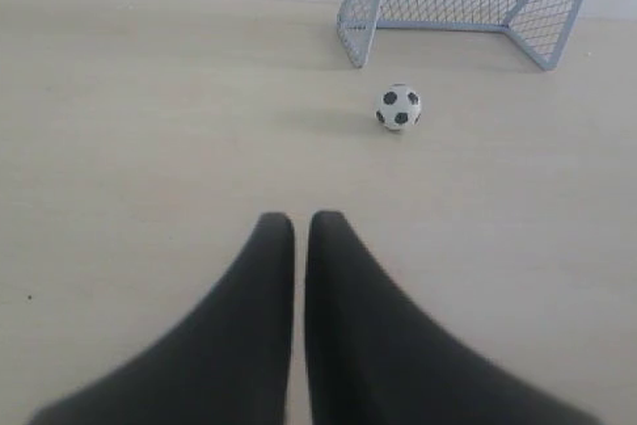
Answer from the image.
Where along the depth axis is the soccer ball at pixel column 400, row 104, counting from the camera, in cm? 49.5
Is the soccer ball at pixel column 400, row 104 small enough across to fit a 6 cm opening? yes
